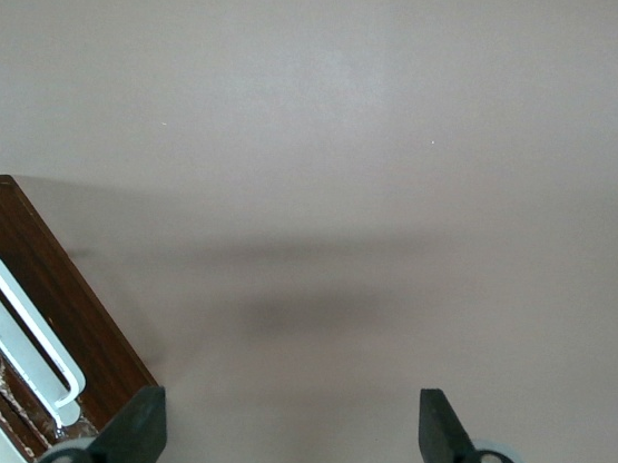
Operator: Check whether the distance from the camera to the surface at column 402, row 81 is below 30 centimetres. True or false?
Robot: false
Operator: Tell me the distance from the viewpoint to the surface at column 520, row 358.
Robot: 59.7 centimetres
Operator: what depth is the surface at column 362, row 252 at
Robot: 57.3 centimetres
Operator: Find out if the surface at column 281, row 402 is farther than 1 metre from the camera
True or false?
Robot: false
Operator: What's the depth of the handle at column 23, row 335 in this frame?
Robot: 42.2 centimetres
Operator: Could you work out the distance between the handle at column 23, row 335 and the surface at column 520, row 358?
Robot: 60.6 centimetres
